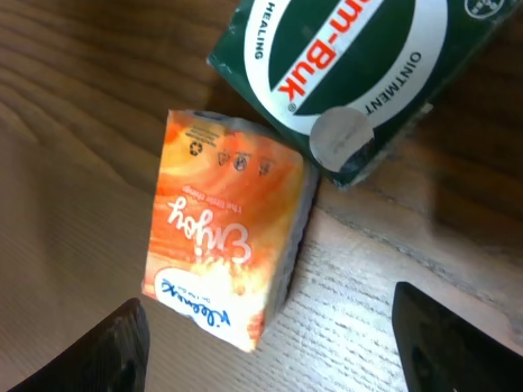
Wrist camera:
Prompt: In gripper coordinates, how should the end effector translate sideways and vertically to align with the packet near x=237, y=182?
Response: 1 cm to the left and 3 cm up

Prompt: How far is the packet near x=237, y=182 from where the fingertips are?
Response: around 4 cm

